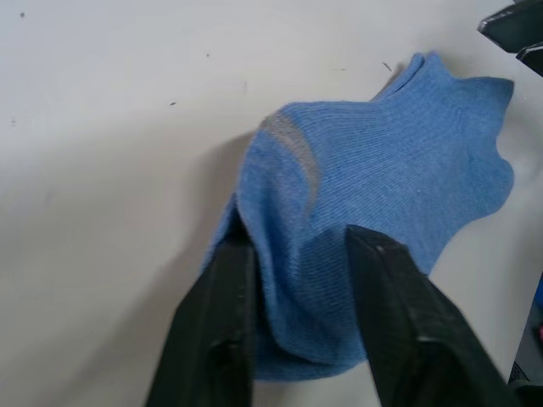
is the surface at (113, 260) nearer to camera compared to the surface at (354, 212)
Yes

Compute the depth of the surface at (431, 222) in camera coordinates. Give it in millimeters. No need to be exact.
139

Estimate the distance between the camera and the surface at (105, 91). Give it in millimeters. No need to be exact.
103

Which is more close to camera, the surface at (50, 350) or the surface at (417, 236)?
surface at (50, 350)

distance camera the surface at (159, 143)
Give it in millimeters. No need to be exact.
105

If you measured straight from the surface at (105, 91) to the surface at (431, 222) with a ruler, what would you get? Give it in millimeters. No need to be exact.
130

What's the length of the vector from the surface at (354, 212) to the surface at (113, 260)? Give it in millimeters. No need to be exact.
74

